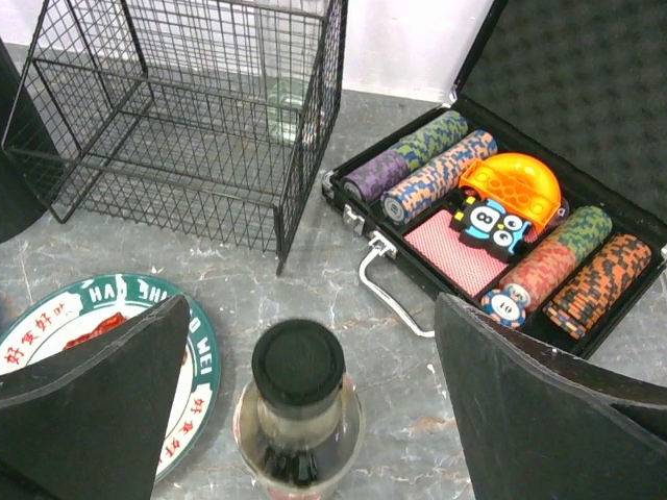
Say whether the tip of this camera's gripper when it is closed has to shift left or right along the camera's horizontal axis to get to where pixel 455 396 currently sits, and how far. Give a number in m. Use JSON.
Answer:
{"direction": "right", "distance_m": 0.042}

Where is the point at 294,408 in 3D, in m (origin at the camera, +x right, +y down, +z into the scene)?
(-0.013, 0.052, 0.147)

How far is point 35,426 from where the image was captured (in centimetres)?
6.6

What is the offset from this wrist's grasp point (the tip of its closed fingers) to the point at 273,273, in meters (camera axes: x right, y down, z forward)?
(-0.054, 0.006, 0.306)

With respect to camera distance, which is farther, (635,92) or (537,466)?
(635,92)

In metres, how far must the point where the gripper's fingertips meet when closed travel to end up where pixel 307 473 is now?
0.101

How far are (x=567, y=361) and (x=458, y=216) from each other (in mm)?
380

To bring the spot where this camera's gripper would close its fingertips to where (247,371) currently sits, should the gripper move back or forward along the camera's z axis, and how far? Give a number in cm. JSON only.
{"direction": "forward", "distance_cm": 24.7}

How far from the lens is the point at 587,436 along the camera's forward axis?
0.068 metres

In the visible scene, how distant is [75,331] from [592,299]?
469 millimetres

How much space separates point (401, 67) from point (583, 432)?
0.601 metres

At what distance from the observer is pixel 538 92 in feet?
1.649

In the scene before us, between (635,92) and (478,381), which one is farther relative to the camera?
(635,92)

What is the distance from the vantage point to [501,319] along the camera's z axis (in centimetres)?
40.6

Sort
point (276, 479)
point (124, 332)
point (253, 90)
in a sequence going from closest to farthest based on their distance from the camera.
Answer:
point (124, 332), point (276, 479), point (253, 90)

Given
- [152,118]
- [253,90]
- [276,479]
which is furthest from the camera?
[253,90]

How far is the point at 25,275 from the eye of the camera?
43.6cm

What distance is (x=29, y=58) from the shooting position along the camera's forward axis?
1.255ft

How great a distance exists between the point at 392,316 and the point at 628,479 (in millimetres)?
376

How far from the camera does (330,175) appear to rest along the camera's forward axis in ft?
1.594

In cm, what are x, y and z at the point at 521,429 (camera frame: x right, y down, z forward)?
(3.7, 3.5, 8.9)

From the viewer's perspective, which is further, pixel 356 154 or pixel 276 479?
pixel 356 154

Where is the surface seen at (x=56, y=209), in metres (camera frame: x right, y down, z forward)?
(-0.307, -0.045, 0.484)

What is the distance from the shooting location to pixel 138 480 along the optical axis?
0.345 ft

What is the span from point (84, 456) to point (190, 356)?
0.326m

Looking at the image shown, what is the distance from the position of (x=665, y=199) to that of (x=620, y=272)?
0.325 feet

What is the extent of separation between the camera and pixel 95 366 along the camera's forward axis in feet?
0.279
